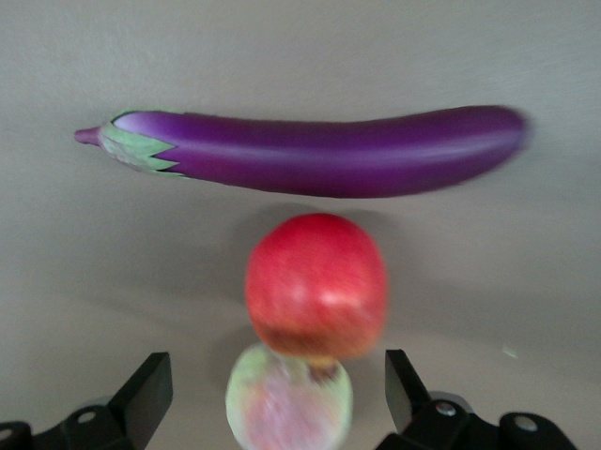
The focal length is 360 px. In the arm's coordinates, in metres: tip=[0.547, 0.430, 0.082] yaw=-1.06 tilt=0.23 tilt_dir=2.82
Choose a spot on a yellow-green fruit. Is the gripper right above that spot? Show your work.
Yellow-green fruit: pixel (288, 398)
Going straight down, the gripper lands at: (285, 339)
Offset right in the picture ≈ -0.002 m
Offset up in the picture ≈ -0.047 m
Picture right, in the arm's axes = (cos(yaw), sin(yaw)) = (cos(-1.06), sin(-1.06)) = (0.489, -0.872)
Picture up, in the arm's axes = (-sin(yaw), cos(yaw)) = (0.872, 0.489)
Move = offset right * picture right + offset up * picture up = -0.002 * (0.489, -0.872) + (-0.047) * (0.872, 0.489) = (-0.042, -0.021) m
New position = tip + move = (0.547, 0.430) + (-0.042, -0.021) = (0.505, 0.409) m
Distance to move = sqrt((-0.042)^2 + (-0.021)^2) = 0.047 m
Lined up (within 0.02 m)? 0.047 >= 0.02, so no
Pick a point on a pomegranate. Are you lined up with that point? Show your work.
Pomegranate: pixel (317, 284)
Going straight down, the gripper lands at: (285, 339)
Offset right in the picture ≈ 0.015 m
Offset up in the picture ≈ 0.029 m
Picture right, in the arm's axes = (cos(yaw), sin(yaw)) = (cos(-1.06), sin(-1.06)) = (0.489, -0.872)
Picture up, in the arm's axes = (-sin(yaw), cos(yaw)) = (0.872, 0.489)
Move = offset right * picture right + offset up * picture up = 0.015 * (0.489, -0.872) + 0.029 * (0.872, 0.489) = (0.033, 0.001) m
New position = tip + move = (0.547, 0.430) + (0.033, 0.001) = (0.580, 0.431) m
Distance to move = sqrt(0.033^2 + 0.001^2) = 0.033 m
Lined up (within 0.02 m)? 0.033 >= 0.02, so no
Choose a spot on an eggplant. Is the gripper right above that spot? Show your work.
Eggplant: pixel (310, 156)
Going straight down, the gripper lands at: (285, 339)
Offset right in the picture ≈ 0.007 m
Offset up in the picture ≈ 0.086 m
Picture right, in the arm's axes = (cos(yaw), sin(yaw)) = (cos(-1.06), sin(-1.06)) = (0.489, -0.872)
Picture up, in the arm's axes = (-sin(yaw), cos(yaw)) = (0.872, 0.489)
Move = offset right * picture right + offset up * picture up = 0.007 * (0.489, -0.872) + 0.086 * (0.872, 0.489) = (0.078, 0.036) m
New position = tip + move = (0.547, 0.430) + (0.078, 0.036) = (0.625, 0.466) m
Distance to move = sqrt(0.078^2 + 0.036^2) = 0.086 m
Lined up (within 0.02 m)? 0.086 >= 0.02, so no
